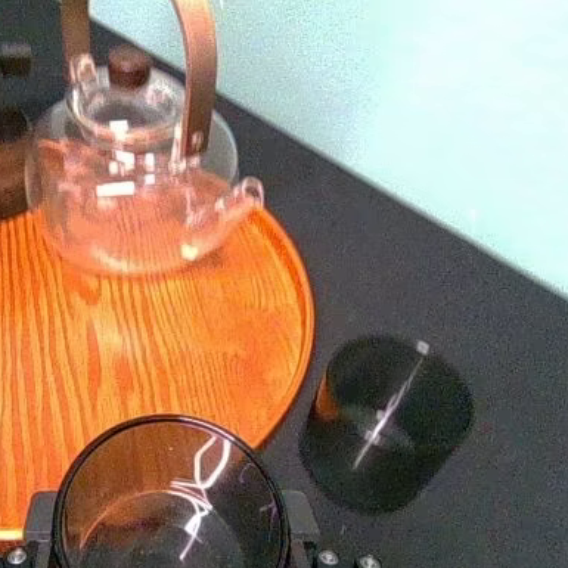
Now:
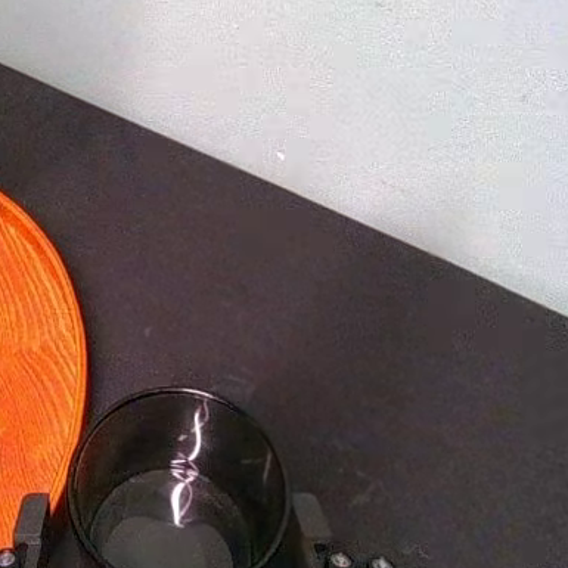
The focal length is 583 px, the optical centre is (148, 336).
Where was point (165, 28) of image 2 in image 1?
[398, 103]
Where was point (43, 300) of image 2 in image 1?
[276, 279]
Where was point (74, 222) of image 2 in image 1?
[299, 232]
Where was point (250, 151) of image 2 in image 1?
[444, 205]
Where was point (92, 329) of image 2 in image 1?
[310, 307]
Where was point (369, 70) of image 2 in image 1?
[565, 157]
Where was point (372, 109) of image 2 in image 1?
[560, 187]
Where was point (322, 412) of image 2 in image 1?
[481, 397]
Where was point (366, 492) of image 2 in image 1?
[510, 456]
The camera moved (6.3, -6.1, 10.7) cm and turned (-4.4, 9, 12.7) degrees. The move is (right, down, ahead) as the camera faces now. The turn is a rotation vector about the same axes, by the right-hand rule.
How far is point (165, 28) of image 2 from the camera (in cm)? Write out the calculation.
Same point in image 1: (398, 103)
Lens distortion: small
Without the rotation = (398, 103) rotated by (4.4, -9, -12.7) degrees = (243, 22)
Parallax in x = 243 - 165 = 78 px
Pixels from centre = 243 - 148 = 95 px
Depth = (focal length * move right - pixels from centre * move ahead) / parallax = (583 * 6.3 - 95 * 10.7) / 78 = (3672.9 - 1016.5) / 78 = 2656.4 / 78 = 34.1 cm
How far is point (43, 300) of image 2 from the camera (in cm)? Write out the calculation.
Same point in image 1: (276, 279)
Lens distortion: small
Without the rotation = (276, 279) rotated by (4.4, -9, -12.7) degrees = (164, 219)
Parallax in x = 164 - 43 = 121 px
Pixels from centre = 164 - 148 = 16 px
Depth = (focal length * move right - pixels from centre * move ahead) / parallax = (583 * 6.3 - 16 * 10.7) / 121 = (3672.9 - 171.2) / 121 = 3501.7 / 121 = 28.9 cm
